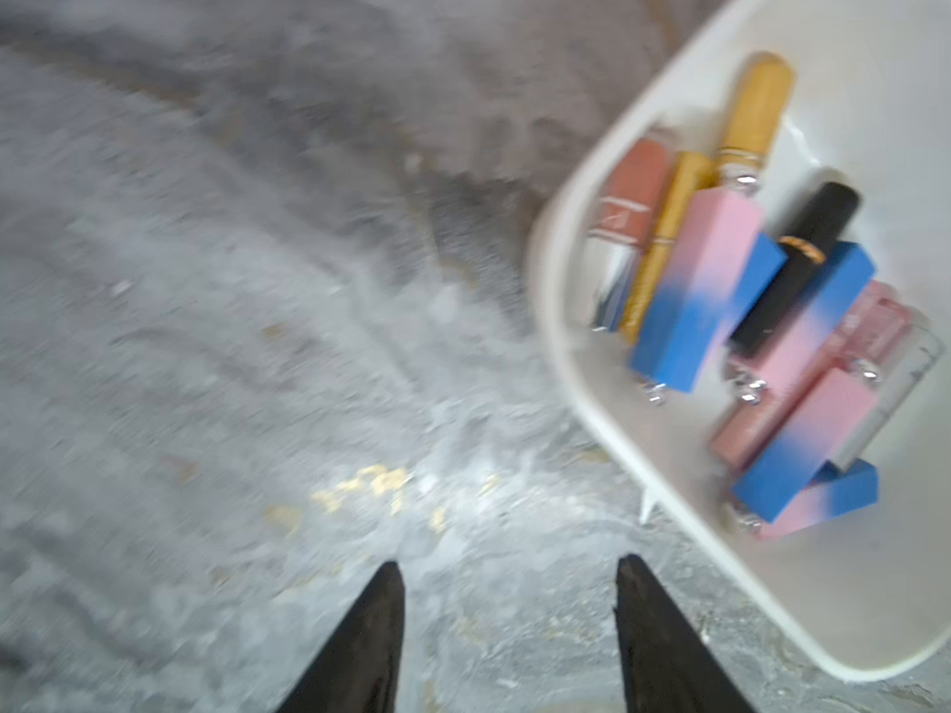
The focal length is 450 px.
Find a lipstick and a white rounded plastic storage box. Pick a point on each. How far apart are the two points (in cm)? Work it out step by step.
Lipstick: pixel (809, 239), depth ≈ 19.4 cm
White rounded plastic storage box: pixel (903, 111), depth ≈ 17.4 cm
Difference in the image plane ≈ 4.9 cm
Depth difference = 19.4 - 17.4 = 2.0 cm
Straight-line distance = √(difference in the image plane² + depth difference²) = √(4.9² + 2.0²) = 5.3 cm
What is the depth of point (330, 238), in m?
0.169
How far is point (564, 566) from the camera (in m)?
0.217
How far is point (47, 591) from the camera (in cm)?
17.0
